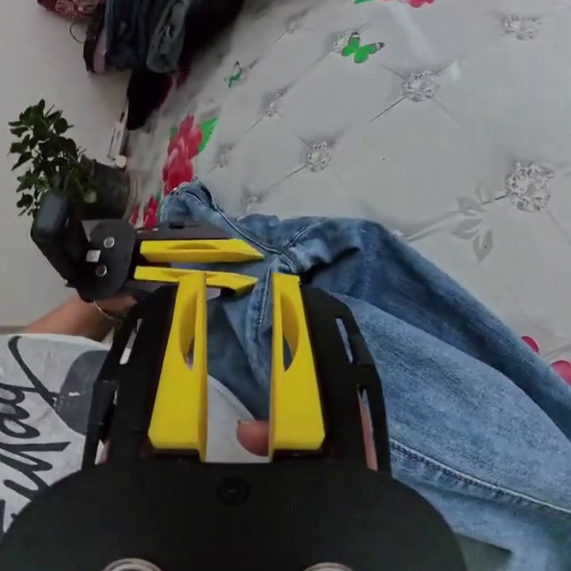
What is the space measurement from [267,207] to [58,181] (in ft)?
2.342

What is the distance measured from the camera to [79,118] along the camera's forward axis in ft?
2.862

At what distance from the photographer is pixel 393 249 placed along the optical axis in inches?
8.11

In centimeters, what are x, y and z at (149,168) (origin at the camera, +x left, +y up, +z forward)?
(41.7, 37.7, 72.7)

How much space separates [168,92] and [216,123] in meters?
0.424

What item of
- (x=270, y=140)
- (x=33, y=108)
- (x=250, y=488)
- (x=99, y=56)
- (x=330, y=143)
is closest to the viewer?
(x=250, y=488)

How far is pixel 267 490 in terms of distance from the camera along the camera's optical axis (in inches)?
1.78

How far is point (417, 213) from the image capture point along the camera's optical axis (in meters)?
0.207

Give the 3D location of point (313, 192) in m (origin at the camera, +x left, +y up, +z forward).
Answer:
(-0.033, 0.100, 0.284)

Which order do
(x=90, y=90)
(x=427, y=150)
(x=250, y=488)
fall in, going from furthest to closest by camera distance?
(x=90, y=90)
(x=427, y=150)
(x=250, y=488)

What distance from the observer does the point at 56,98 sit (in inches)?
29.30

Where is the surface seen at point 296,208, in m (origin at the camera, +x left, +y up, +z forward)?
(-0.014, 0.087, 0.302)

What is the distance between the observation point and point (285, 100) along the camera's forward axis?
0.310m

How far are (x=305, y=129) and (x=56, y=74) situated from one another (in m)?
1.362

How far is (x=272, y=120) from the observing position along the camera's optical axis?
1.078 feet

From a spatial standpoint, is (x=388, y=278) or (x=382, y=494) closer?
(x=382, y=494)

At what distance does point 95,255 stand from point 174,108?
2.022 ft

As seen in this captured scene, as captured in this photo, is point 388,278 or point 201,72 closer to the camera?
point 388,278

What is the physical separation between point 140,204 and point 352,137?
0.755m

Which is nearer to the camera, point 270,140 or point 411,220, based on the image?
point 411,220

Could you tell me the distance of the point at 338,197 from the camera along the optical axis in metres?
0.262

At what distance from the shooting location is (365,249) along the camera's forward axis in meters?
0.212

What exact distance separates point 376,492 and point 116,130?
1.446 m
